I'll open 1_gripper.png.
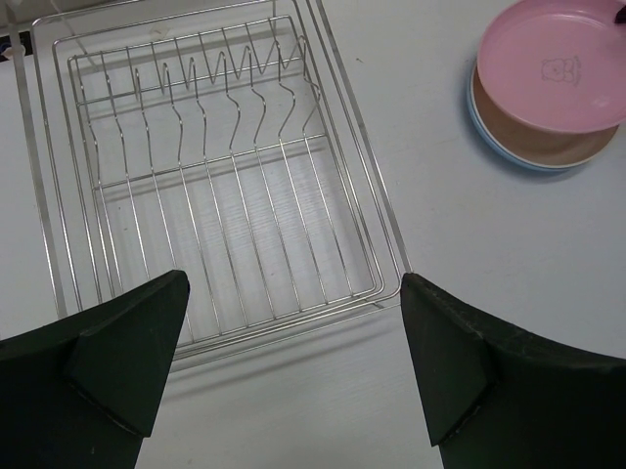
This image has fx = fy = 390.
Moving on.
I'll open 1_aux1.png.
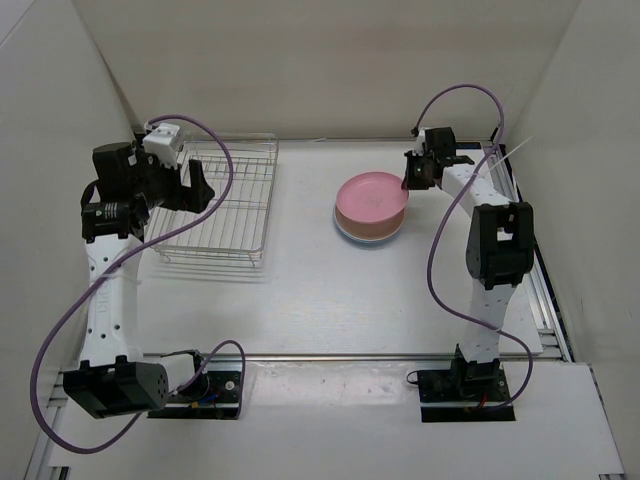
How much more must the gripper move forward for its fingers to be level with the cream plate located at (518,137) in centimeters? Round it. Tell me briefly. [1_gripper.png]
About 32 centimetres.

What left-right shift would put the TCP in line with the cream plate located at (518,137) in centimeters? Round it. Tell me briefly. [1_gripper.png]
27 centimetres to the right to line up with the cream plate located at (518,137).

